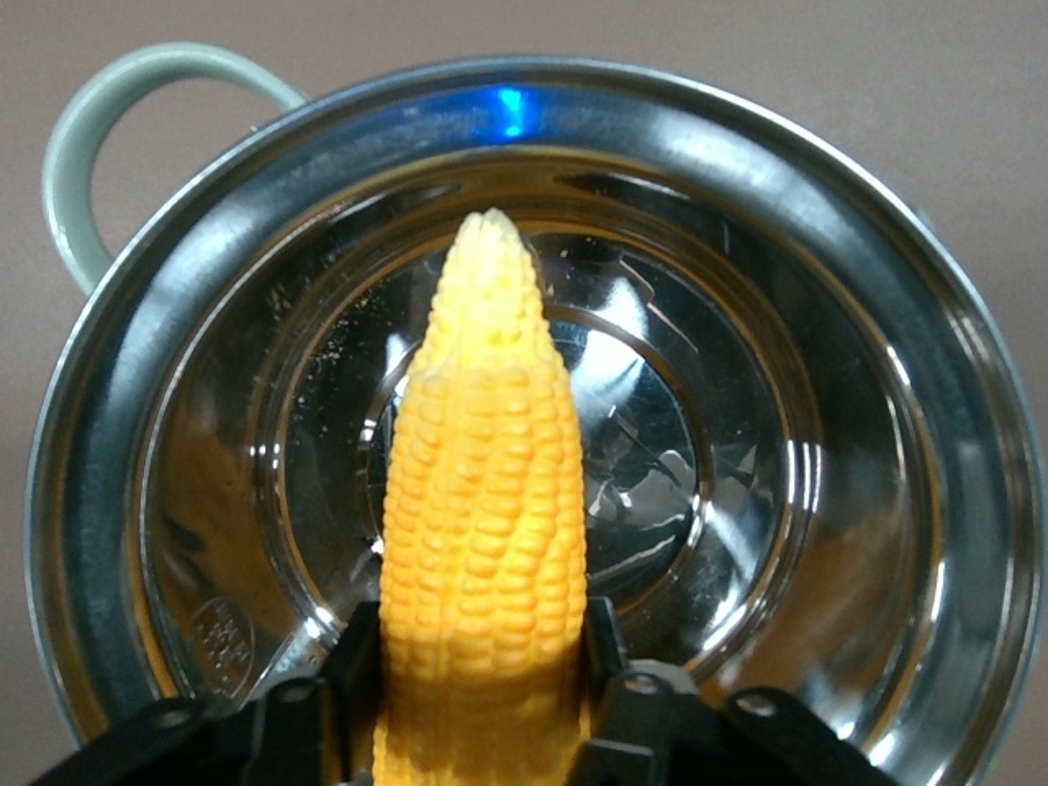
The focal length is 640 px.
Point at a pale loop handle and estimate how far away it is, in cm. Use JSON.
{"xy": [148, 69], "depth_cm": 14.1}
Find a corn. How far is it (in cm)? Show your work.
Pixel: (482, 606)
Opposite edges: (387, 496), (581, 502)
Size in pixels = sqrt((581 - 387)^2 + (502 - 496)^2) = 194 px
Real size ≈ 4.3 cm
Depth = focal length * real size / size in pixels = 640 * 4.3 / 194 = 14.2 cm
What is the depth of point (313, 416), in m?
0.21
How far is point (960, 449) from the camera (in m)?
0.15
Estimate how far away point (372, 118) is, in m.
0.13
